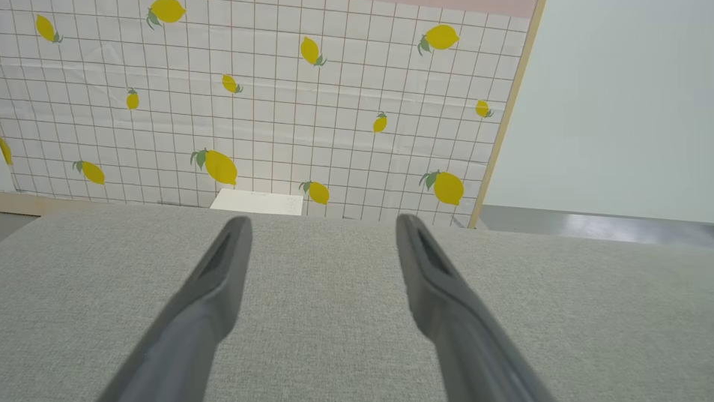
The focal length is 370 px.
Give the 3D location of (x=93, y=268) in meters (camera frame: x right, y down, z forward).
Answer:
(-0.233, 0.060, 0.296)

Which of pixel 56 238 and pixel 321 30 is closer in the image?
pixel 56 238

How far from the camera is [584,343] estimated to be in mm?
304

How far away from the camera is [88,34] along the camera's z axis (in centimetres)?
71.5

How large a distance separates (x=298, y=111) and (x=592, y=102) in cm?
80.3

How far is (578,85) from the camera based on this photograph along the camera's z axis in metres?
1.048

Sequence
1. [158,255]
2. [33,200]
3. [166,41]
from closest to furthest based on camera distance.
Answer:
[158,255], [166,41], [33,200]

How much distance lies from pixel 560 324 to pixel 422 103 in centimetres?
62.4

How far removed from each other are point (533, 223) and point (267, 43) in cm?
95.9

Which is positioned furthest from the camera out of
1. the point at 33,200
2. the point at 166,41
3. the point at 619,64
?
the point at 619,64

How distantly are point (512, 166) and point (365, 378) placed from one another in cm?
102.1

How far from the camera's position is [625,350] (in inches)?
11.96

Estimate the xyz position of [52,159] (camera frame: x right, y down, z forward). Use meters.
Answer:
(-0.766, -0.106, 0.828)

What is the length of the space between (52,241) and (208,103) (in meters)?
0.549

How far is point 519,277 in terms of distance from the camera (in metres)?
0.375

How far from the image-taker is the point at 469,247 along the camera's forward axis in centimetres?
41.4

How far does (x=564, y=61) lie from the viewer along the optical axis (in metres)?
1.015

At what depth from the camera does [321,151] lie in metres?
0.887

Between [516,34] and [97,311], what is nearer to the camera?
[97,311]

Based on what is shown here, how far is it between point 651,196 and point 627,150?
19.8cm

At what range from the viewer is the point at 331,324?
27.8 cm

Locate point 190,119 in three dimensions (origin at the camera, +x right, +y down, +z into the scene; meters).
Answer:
(-0.390, -0.192, 0.821)

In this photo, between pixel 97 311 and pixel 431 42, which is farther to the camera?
pixel 431 42
